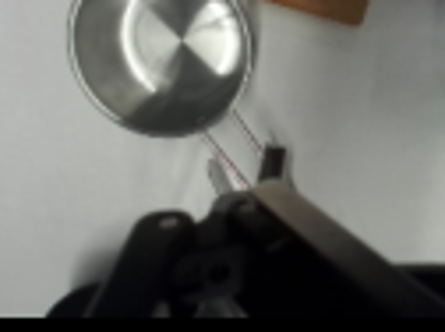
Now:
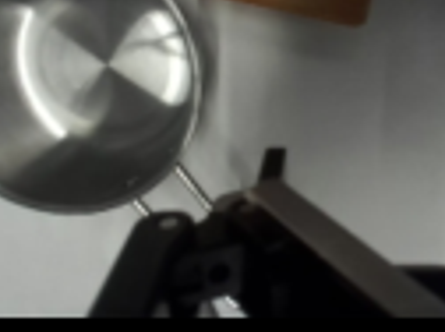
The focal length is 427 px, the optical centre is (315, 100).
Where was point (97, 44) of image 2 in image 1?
[176, 25]
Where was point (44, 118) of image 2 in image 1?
[138, 75]
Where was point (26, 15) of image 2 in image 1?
[132, 0]
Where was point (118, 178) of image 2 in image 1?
[189, 118]
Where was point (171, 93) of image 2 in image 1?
[223, 66]
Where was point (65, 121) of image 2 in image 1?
[153, 80]
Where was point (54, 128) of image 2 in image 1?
[147, 84]
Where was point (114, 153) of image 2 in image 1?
[184, 102]
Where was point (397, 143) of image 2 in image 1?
[380, 108]
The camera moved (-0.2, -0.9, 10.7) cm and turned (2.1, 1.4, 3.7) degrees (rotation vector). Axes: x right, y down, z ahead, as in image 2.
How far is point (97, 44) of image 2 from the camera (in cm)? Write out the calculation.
Same point in image 1: (176, 25)
Lens distortion: small
With the camera's turn undone = (176, 25) rotated by (-2.1, -1.4, -3.7) degrees = (161, 50)
Disparity in x = 161 − 97 = 64 px
Pixels from centre = 161 − 315 = -154 px
Depth = (focal length × move right − pixels from centre × move ahead) / disparity = (427 × (-0.2) − (-154) × 10.7) / 64 = (-85.4 − (-1647.8)) / 64 = 1562.4 / 64 = 24.4 cm
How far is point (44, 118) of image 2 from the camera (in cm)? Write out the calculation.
Same point in image 1: (138, 75)
Lens distortion: small
With the camera's turn undone = (138, 75) rotated by (-2.1, -1.4, -3.7) degrees = (125, 102)
Disparity in x = 125 − 44 = 81 px
Pixels from centre = 125 − 315 = -190 px
Depth = (focal length × move right − pixels from centre × move ahead) / disparity = (427 × (-0.2) − (-190) × 10.7) / 81 = (-85.4 − (-2033)) / 81 = 1947.6 / 81 = 24.0 cm
